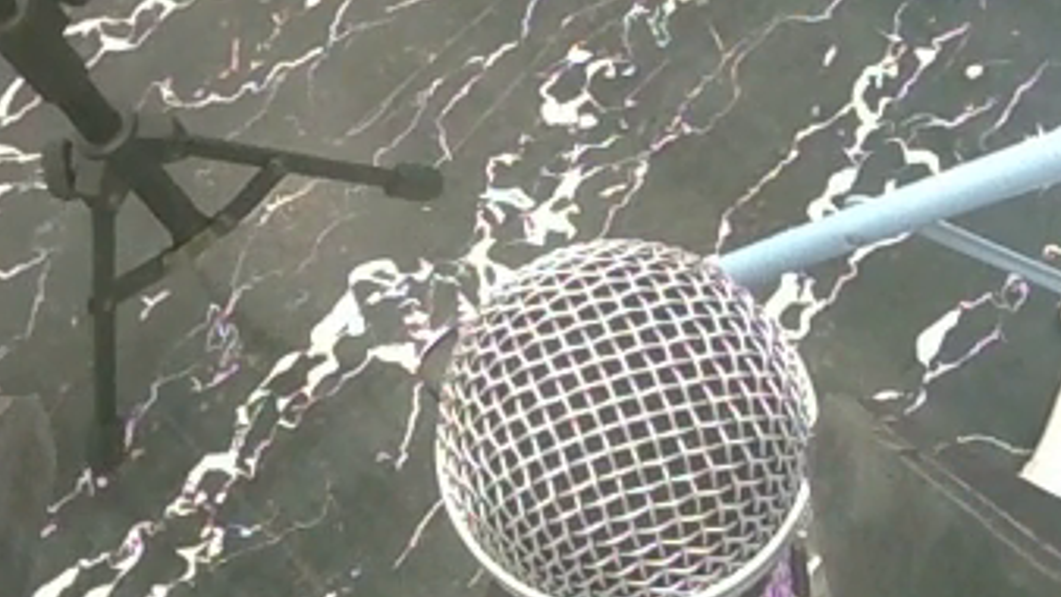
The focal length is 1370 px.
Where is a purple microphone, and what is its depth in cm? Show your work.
Position in the image: (623, 447)
Edges: (455, 526), (793, 545)
Apparent span = sqrt((793 - 455)^2 + (545 - 526)^2) = 339 px
Real span: about 4.3 cm
Distance = focal length * real span / apparent span = 1370 * 4.3 / 339 = 17.4 cm
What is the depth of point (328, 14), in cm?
64.1
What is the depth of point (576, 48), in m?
0.610
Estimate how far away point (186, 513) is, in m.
0.549
